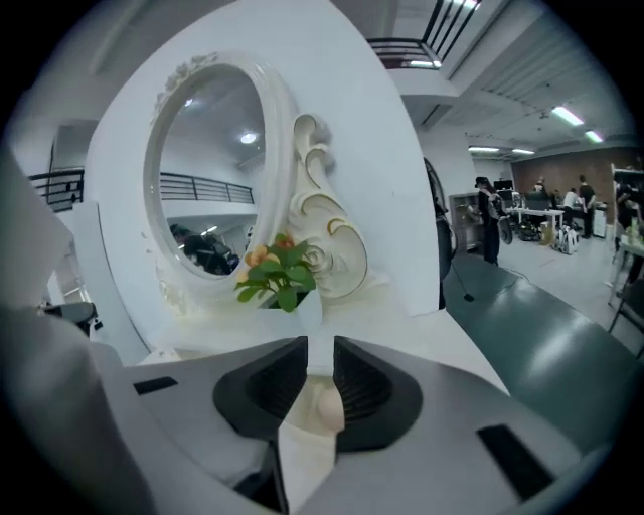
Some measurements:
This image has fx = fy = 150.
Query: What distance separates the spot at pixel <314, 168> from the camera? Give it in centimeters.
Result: Approx. 21.0 cm.
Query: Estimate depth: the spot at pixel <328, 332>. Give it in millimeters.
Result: Approx. 203 mm.
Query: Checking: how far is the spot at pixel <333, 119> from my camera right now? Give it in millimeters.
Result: Approx. 212 mm.
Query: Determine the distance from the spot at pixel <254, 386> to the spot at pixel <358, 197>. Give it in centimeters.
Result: Approx. 27.1 cm.
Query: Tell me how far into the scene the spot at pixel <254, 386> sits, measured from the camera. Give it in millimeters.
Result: Approx. 52 mm.
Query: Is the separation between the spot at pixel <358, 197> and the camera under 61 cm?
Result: Yes.
